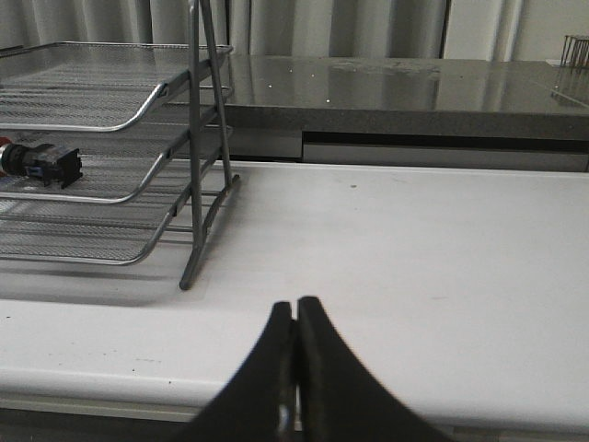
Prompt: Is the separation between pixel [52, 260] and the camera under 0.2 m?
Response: no

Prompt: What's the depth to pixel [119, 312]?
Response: ~40.7 cm

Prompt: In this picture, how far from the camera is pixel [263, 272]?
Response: ~46.7 cm

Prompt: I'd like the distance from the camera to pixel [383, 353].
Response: ~36.8 cm

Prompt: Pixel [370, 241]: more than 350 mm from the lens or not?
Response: yes

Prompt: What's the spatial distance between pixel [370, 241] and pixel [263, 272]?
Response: ~13.7 cm

